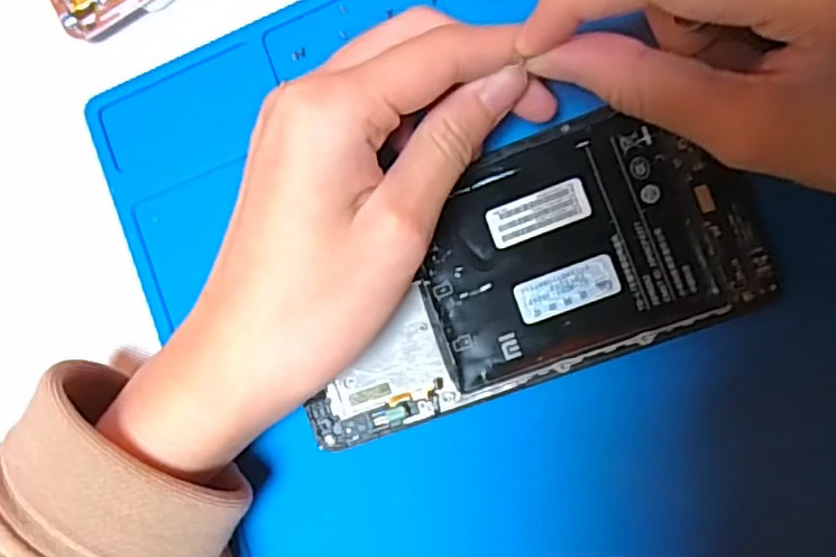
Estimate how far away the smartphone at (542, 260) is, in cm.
22.8
